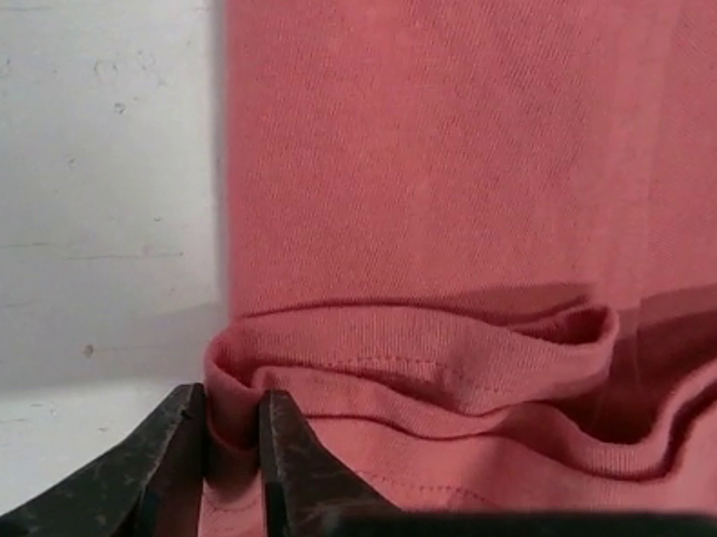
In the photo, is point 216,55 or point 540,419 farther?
point 540,419

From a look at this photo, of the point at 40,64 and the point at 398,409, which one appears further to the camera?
the point at 398,409

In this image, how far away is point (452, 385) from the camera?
15.5cm

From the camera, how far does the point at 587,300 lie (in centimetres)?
16.1

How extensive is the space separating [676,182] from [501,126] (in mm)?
42

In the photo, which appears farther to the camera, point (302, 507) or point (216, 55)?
point (216, 55)

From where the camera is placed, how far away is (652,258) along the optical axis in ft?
0.54

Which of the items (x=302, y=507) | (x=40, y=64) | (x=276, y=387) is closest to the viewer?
(x=302, y=507)

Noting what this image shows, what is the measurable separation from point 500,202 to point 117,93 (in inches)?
3.04

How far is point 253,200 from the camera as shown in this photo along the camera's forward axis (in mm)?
142

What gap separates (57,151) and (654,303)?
0.13 m

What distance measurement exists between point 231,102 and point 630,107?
7.6 centimetres

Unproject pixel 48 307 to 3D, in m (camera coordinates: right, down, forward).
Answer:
(-0.066, 0.008, 0.144)

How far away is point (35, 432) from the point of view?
0.15 metres

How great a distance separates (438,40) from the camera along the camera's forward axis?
0.14 metres

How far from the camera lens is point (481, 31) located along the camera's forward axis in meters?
0.14

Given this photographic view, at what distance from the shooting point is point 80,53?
0.13 metres

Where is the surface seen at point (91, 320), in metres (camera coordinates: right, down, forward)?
(-0.058, 0.011, 0.148)

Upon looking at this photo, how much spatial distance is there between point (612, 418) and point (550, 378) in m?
0.02

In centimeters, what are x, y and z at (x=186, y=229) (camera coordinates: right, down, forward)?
(-3.6, -0.8, 14.5)

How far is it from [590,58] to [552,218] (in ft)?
0.10

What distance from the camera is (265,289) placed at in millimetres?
148

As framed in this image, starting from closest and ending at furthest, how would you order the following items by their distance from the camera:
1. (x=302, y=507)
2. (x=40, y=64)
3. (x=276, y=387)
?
(x=302, y=507) < (x=40, y=64) < (x=276, y=387)
